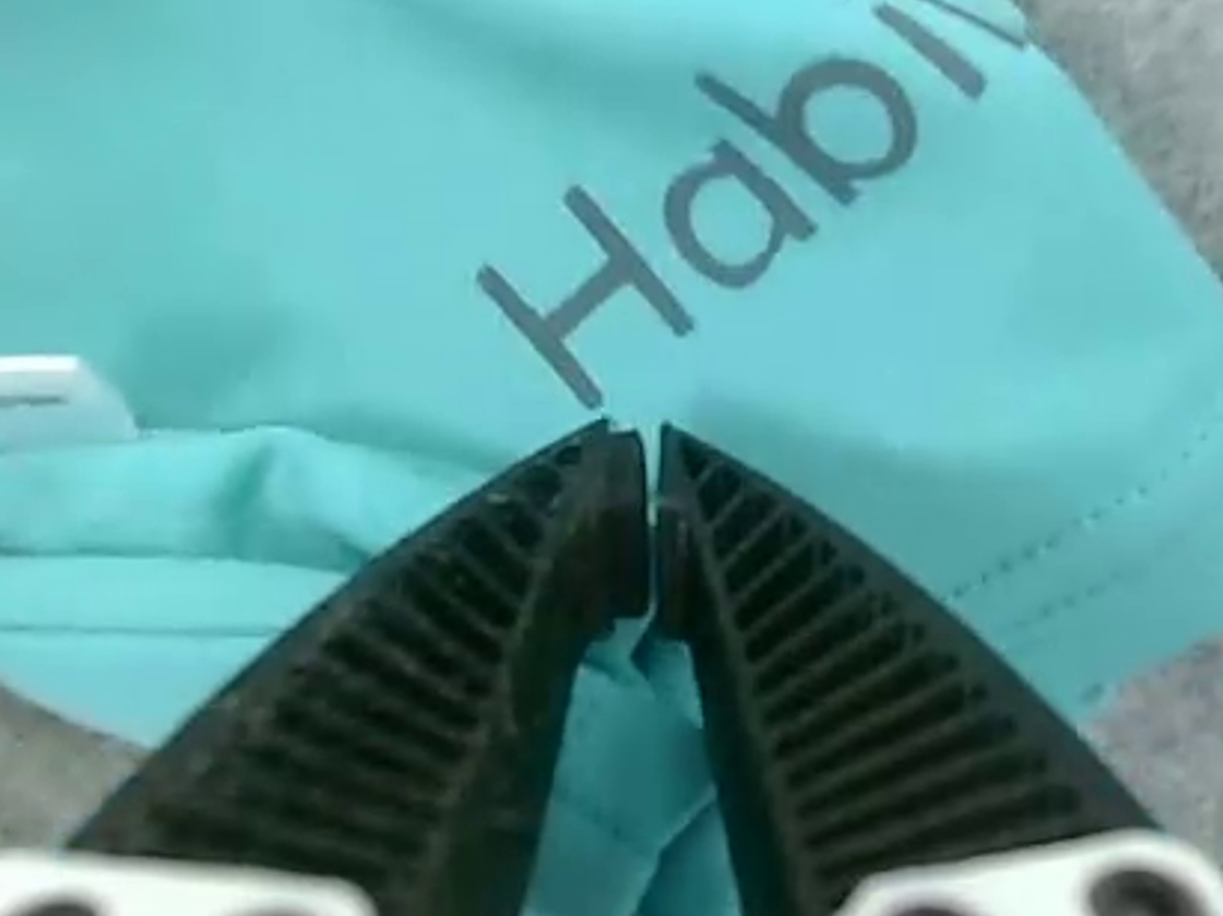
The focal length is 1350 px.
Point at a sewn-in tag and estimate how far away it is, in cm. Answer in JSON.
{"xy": [19, 402], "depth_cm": 15.3}
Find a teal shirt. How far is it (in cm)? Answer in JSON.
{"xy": [391, 19], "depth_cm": 14.7}
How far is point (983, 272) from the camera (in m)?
0.149
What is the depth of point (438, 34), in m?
0.146
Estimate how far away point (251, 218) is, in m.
0.151
